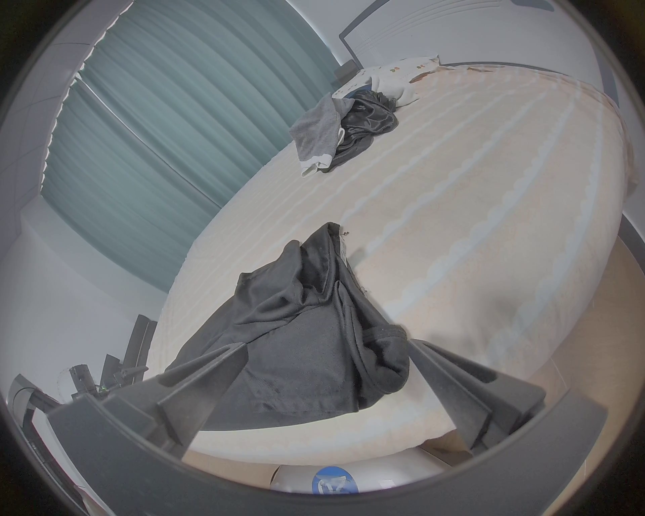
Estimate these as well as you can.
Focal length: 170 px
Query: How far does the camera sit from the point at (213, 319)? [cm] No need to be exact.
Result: 31 centimeters
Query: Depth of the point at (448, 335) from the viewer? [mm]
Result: 105 millimeters
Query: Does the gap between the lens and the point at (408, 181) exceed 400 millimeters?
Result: No
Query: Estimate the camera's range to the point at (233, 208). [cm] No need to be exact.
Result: 92 centimeters
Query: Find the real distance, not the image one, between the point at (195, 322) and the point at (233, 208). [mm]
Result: 721 millimeters
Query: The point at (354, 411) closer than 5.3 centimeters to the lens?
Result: No
